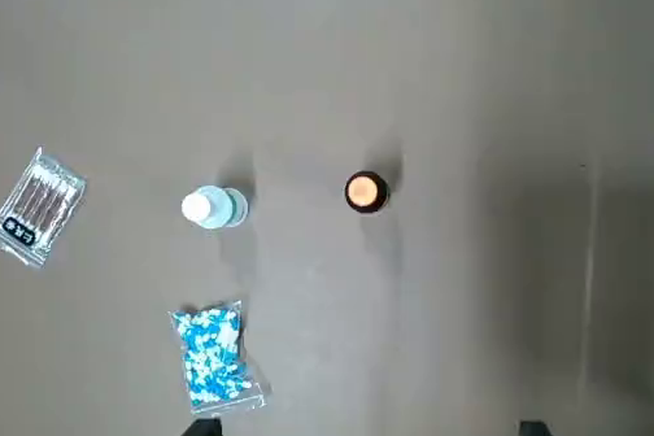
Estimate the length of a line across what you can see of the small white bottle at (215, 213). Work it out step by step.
Actual span ≈ 4.6 cm
Edge pixels: (215, 186), (215, 229)
Apparent span = 229 - 186 = 43 px
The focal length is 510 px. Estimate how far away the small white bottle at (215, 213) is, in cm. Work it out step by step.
Distance = focal length · actual span / apparent span = 510 · 4.6 / 43 = 54.6 cm
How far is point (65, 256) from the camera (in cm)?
61.3
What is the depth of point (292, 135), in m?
0.593
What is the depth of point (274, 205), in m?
0.602
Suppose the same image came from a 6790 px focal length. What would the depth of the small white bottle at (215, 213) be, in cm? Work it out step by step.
Distance = focal length · actual span / apparent span = 6790 · 4.6 / 43 = 726.4 cm
